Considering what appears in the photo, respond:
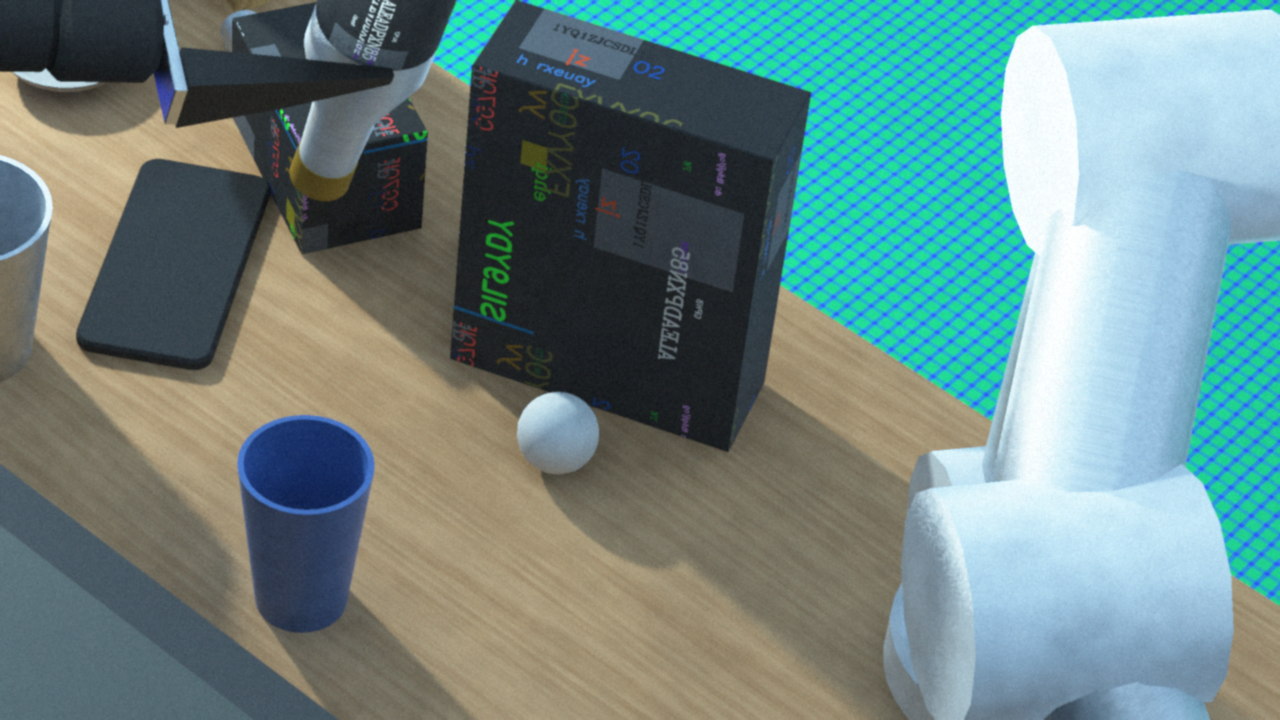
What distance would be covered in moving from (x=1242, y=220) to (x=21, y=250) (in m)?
0.64

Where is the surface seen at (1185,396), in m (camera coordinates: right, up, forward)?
(0.224, -0.015, 1.492)

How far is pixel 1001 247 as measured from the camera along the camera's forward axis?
9.714 feet

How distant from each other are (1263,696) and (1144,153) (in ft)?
1.40

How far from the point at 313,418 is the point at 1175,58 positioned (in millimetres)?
487

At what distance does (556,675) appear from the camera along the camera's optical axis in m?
1.80

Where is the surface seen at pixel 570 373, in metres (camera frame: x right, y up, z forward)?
(-0.037, -0.007, 1.925)

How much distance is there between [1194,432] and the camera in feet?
9.28

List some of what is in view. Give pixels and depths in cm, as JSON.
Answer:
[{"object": "bottle", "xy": [355, 114], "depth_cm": 170.1}, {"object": "phone", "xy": [174, 264], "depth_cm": 197.4}]

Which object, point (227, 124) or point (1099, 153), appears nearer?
point (1099, 153)

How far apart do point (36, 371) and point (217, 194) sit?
0.532ft

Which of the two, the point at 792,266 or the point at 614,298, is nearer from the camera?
the point at 614,298

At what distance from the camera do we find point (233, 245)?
1988 millimetres

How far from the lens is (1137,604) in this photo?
1436mm

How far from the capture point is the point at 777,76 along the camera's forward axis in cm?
308.9

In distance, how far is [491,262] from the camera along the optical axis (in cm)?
189.2

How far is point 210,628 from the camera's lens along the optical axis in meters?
1.24

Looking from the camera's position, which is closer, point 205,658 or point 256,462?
point 205,658
